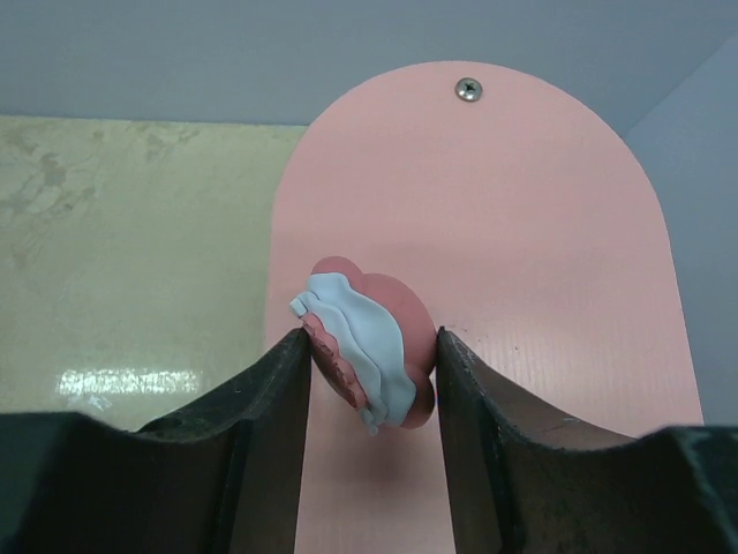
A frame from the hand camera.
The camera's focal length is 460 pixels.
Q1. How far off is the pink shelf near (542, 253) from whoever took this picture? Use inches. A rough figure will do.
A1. About 8 in.

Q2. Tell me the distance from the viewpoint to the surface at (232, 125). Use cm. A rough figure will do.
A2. About 60 cm.

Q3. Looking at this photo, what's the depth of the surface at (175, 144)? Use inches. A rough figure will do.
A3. About 23 in.

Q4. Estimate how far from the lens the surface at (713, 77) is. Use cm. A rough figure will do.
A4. About 51 cm.

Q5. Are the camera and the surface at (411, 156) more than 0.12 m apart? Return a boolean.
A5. True

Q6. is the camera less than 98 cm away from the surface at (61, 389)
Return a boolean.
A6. True

